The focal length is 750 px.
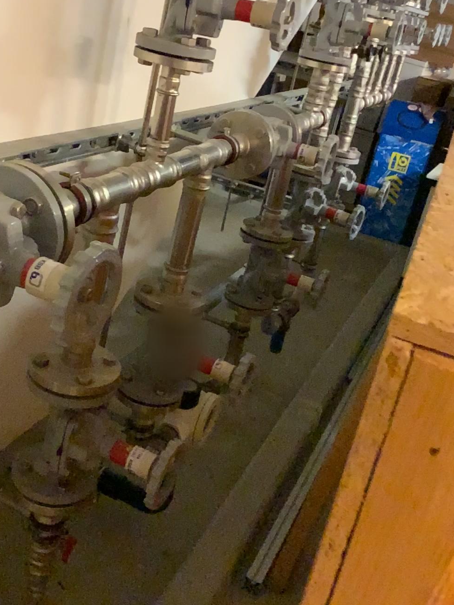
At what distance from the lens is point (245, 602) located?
7.00 feet

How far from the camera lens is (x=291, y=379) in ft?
10.4

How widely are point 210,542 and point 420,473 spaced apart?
1.83 meters

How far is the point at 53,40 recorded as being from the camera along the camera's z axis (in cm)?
123

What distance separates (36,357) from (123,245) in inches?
14.5

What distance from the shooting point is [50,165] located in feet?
3.82

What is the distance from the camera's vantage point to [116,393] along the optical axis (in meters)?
1.67

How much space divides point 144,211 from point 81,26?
24.5 inches

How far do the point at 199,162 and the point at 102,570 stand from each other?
123 cm

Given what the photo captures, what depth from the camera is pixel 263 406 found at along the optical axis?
3020 millimetres

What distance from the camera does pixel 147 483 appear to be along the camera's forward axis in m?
1.76

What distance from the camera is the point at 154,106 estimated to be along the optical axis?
1520 millimetres

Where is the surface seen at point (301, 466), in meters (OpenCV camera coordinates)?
(0.25, 0.55, 2.55)

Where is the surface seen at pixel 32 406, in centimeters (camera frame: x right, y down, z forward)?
(-42, 22, 160)

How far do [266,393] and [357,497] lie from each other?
2.64m

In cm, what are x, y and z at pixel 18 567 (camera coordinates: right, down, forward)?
(-44, 56, 159)

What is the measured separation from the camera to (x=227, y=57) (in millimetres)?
2081
